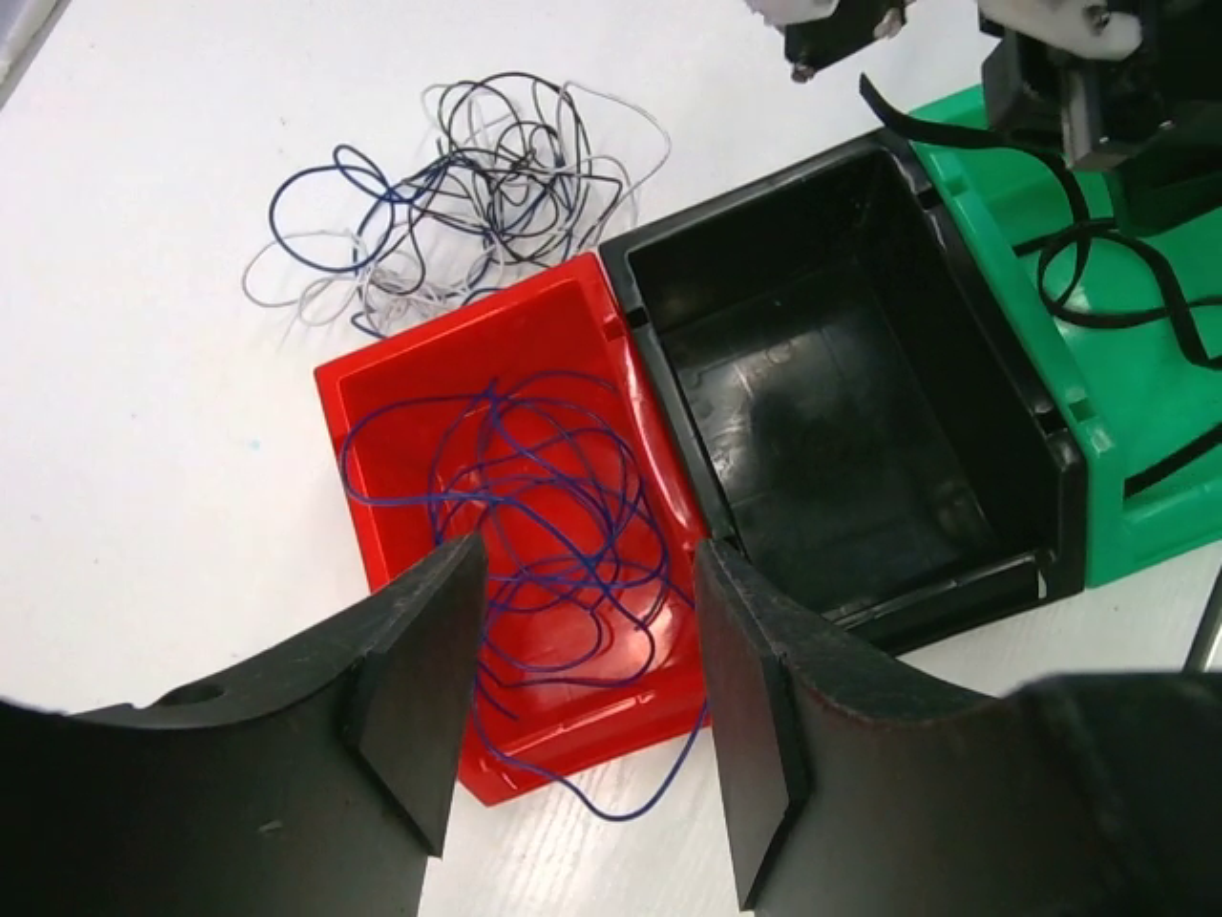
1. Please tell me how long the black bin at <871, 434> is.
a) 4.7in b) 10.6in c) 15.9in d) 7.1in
d
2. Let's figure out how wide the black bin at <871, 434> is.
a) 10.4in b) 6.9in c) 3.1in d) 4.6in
d
